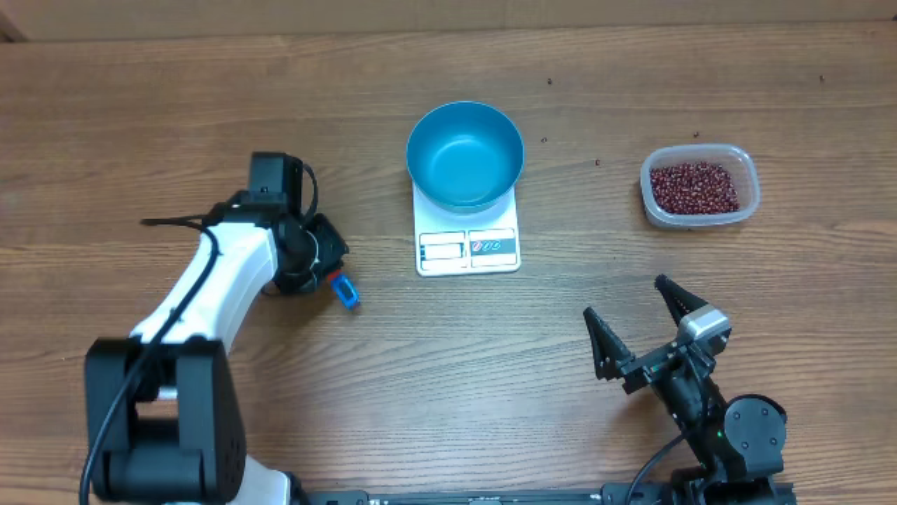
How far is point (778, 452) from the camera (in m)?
0.577
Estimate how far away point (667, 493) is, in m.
0.712
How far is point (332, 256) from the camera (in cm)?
79.5
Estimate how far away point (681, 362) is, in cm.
67.5
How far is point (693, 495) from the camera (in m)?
0.655
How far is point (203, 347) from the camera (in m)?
0.443
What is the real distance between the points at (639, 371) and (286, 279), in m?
0.434
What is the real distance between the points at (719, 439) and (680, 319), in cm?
17.8
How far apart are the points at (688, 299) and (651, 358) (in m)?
0.091
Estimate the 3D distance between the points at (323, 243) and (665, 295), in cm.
41.9
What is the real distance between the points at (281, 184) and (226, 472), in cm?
32.9
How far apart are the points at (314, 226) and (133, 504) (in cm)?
41.4
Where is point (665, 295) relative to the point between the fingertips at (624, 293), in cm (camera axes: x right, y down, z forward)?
5.1, 0.3, 1.3
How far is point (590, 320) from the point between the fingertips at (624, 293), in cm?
5.4
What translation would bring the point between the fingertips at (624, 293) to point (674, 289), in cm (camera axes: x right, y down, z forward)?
5.4, -0.5, -1.1
